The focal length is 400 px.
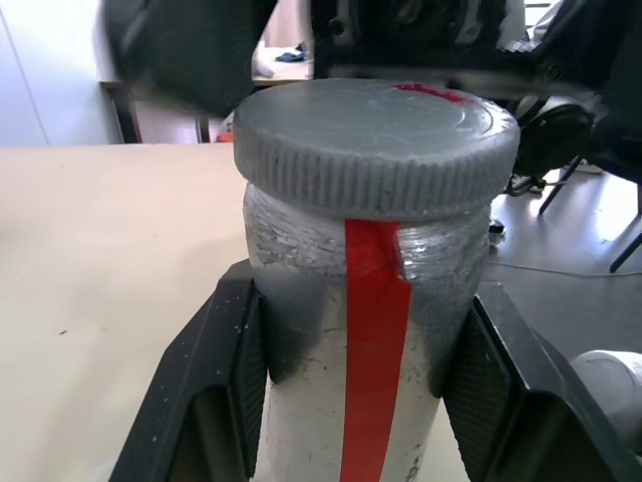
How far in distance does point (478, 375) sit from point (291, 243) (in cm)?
3.9

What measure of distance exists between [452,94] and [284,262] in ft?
0.164

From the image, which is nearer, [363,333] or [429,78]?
[363,333]

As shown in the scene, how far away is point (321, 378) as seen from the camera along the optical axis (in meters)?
0.071

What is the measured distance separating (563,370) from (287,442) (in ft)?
0.191

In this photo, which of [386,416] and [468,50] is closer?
[386,416]

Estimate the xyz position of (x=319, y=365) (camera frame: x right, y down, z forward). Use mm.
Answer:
(0, 22, 69)

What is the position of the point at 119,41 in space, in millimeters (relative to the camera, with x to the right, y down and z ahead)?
(-27, -28, 54)

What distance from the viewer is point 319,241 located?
0.060 metres

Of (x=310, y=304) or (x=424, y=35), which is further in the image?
(x=424, y=35)

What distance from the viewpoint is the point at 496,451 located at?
6.3 centimetres

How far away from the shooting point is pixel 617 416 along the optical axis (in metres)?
0.336

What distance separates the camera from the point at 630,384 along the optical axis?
326 mm

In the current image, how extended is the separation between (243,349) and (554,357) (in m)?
0.049

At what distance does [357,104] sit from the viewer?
7.1cm

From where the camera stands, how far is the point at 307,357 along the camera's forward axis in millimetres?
70

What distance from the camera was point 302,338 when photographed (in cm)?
6.8

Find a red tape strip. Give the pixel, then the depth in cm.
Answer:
(373, 331), 6.3 cm
